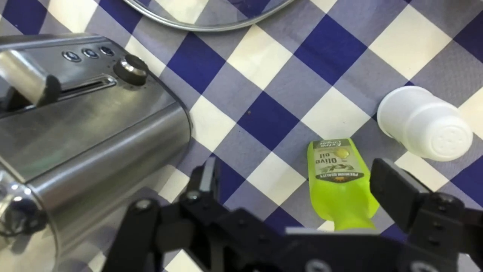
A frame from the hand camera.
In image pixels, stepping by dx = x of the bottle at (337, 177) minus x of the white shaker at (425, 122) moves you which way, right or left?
left
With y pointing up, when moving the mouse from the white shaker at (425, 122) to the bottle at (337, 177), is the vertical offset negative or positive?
negative
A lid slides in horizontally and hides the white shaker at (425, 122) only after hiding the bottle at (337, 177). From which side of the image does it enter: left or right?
left
